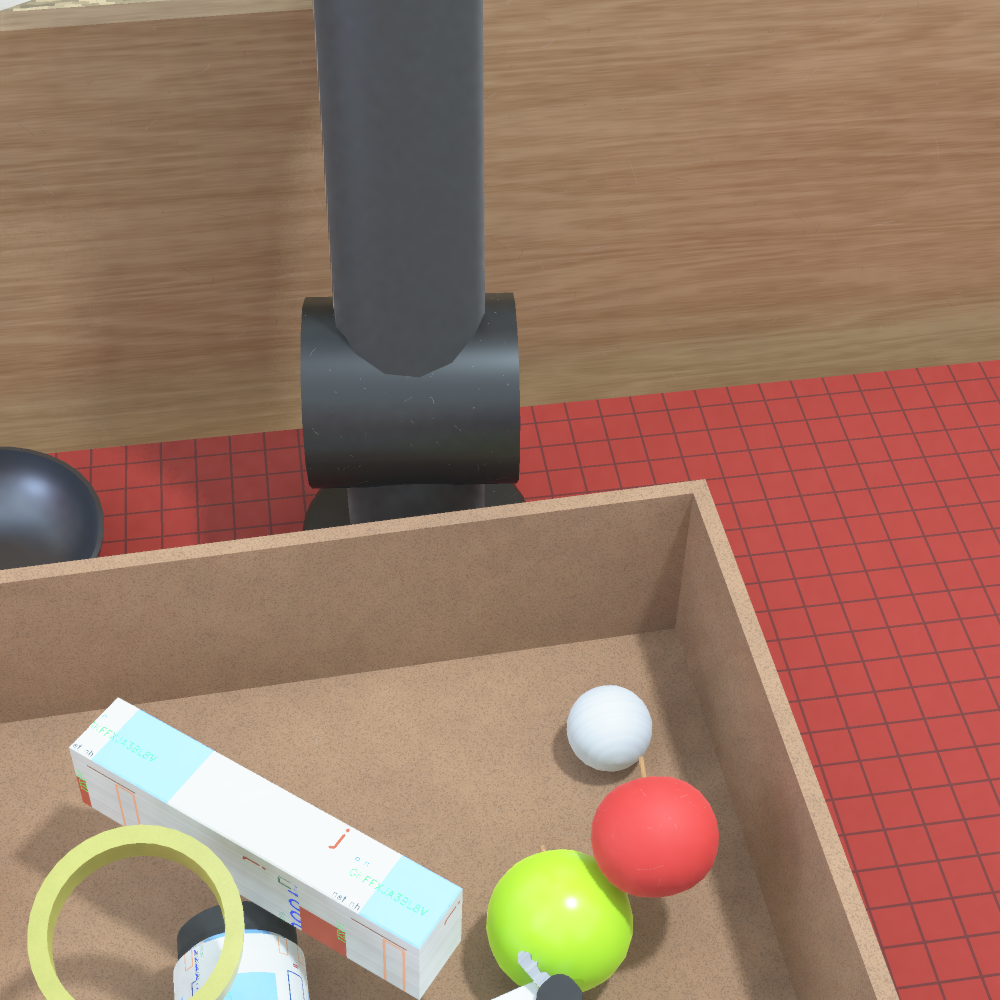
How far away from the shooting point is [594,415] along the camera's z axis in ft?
3.685

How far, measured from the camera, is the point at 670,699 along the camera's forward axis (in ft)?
3.143

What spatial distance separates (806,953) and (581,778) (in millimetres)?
168

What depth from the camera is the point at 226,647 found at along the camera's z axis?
93.1 centimetres

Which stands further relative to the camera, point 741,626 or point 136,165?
point 136,165

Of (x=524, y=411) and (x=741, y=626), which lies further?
(x=524, y=411)

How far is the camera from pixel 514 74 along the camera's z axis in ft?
3.226

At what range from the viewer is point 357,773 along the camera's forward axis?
922 mm

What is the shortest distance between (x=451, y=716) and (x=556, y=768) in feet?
0.225

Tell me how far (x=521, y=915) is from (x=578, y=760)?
15.0 centimetres

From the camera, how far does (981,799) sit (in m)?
0.917

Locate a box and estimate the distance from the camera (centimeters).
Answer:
(274,846), 76.8 centimeters

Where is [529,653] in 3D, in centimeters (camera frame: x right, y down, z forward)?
(1.7, 9.0, 98.0)

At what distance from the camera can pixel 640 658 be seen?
978 mm

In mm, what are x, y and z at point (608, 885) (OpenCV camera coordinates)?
(52, 186, 804)

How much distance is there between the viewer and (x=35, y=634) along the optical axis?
0.894 metres

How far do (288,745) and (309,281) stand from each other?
0.310 meters

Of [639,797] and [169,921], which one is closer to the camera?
[639,797]
